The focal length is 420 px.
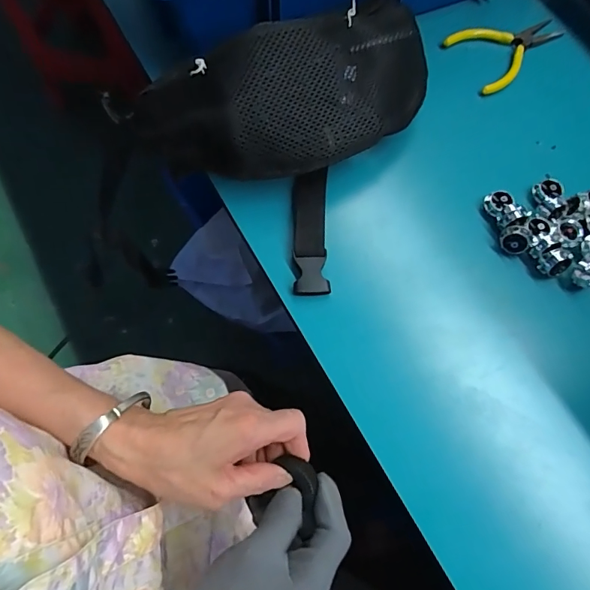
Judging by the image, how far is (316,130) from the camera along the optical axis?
0.339 m

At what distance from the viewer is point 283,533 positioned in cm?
28.3

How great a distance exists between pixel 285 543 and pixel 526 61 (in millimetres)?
497

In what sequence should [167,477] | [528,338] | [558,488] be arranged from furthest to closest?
1. [528,338]
2. [558,488]
3. [167,477]

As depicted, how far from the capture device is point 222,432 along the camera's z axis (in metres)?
0.273

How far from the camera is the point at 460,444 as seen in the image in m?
0.321

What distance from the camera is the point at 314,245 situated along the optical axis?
0.357 m

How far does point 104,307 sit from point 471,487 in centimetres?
103.4

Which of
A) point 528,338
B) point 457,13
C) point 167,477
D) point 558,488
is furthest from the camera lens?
point 457,13

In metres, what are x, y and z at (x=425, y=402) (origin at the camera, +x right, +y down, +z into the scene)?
(0.103, 0.085, 0.332)

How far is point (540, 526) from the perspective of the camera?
303 millimetres

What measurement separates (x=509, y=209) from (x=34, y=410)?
0.386 m

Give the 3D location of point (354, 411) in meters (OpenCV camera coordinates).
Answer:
(0.047, 0.093, 0.335)

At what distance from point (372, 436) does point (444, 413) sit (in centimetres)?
5.9

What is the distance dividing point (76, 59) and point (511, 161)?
149.5cm

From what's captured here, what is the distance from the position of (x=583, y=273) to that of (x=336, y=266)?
20.1cm

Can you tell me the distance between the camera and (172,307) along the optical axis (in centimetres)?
111.5

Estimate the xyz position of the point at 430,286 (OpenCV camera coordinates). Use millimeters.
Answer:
(117, -7, 367)

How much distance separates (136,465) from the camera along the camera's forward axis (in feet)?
0.860

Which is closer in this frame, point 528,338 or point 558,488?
point 558,488

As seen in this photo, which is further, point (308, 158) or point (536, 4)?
point (536, 4)

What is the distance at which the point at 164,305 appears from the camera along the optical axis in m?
1.116
